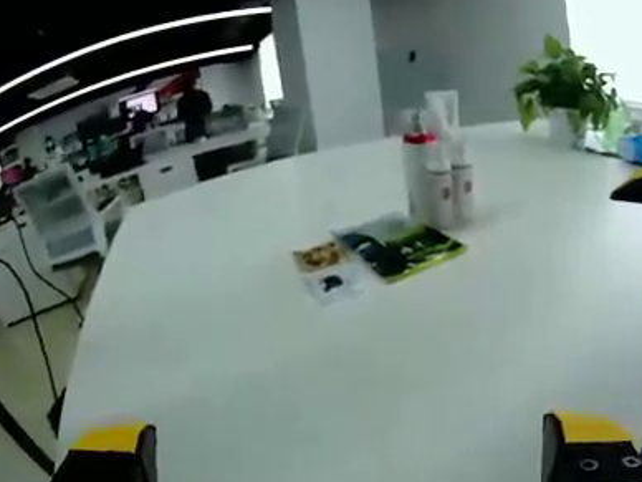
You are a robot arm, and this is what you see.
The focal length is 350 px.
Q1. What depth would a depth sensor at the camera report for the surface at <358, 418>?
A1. 213 millimeters

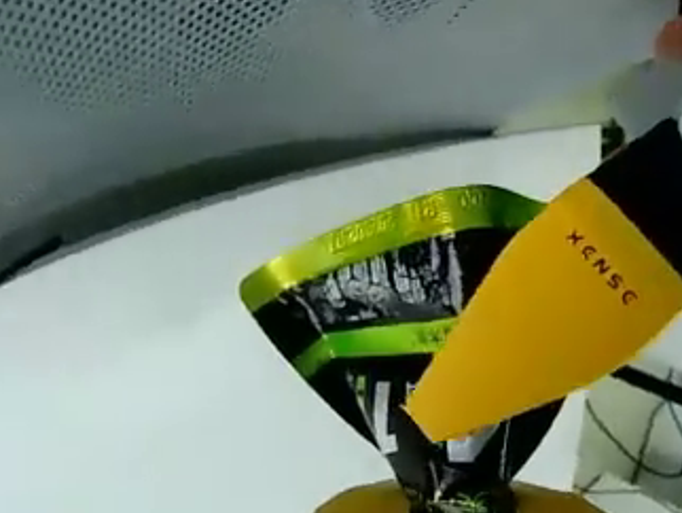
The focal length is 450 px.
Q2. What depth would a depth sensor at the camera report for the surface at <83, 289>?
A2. 175 millimeters

